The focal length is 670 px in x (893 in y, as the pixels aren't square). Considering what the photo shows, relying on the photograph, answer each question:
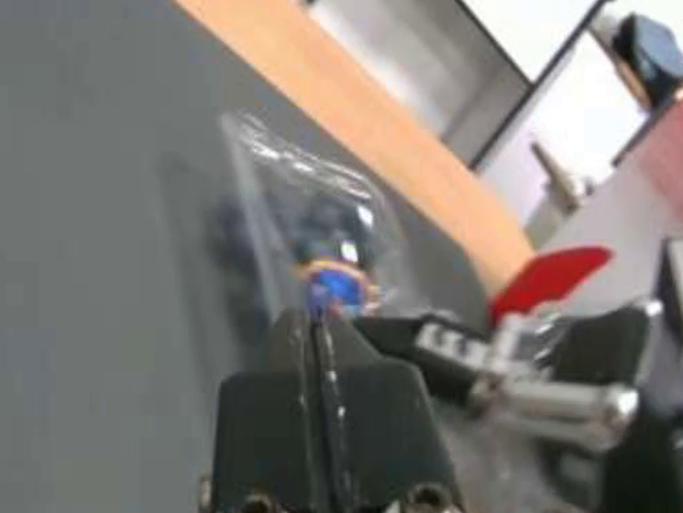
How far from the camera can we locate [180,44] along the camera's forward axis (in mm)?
401

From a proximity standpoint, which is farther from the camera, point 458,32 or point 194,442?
point 458,32

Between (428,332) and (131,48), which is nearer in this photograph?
(428,332)

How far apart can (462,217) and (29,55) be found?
1.662 feet

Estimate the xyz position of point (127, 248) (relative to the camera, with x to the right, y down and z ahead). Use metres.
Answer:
(-0.082, -0.002, 0.243)

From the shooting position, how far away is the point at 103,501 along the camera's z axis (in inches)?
6.74

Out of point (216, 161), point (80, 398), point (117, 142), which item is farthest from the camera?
point (216, 161)

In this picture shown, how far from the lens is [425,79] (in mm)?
3431

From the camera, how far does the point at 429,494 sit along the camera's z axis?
97 millimetres

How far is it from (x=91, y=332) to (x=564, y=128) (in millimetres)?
3239

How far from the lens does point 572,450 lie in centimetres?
24.7

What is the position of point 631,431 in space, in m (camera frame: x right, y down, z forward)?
(0.091, 0.042, 0.224)

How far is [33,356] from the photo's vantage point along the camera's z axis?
0.591ft

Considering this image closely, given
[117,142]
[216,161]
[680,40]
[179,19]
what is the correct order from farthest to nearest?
1. [680,40]
2. [179,19]
3. [216,161]
4. [117,142]

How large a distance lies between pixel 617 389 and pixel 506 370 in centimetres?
3.7

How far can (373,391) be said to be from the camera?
0.119 m

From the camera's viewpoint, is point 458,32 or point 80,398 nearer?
point 80,398

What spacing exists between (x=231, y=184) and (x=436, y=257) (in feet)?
0.802

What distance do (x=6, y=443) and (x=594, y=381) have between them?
17.7 centimetres

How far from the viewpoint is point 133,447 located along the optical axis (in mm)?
190

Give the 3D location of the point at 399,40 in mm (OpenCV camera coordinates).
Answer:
(250, -764, 3284)

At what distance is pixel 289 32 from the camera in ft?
2.046

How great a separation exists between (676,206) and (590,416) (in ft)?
0.938
